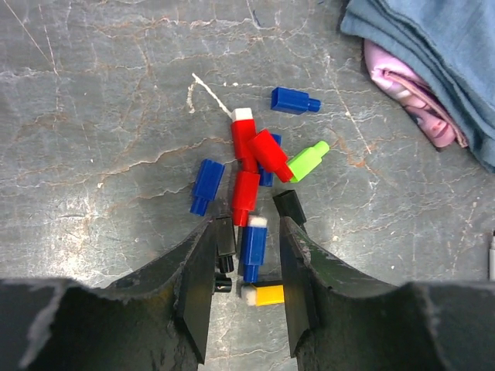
Which is further into the scene, the black cap at [226, 236] or the folded blue cloth at [433, 39]?
the folded blue cloth
How far does the camera sit from the pink cloth at [410, 93]? A rough figure will do.
23 cm
Can you measure the blue cap at [254, 246] to the table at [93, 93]? A rough figure will do.
13 cm
How long is one of the caps at its longest point? A rough figure will do.
3 cm
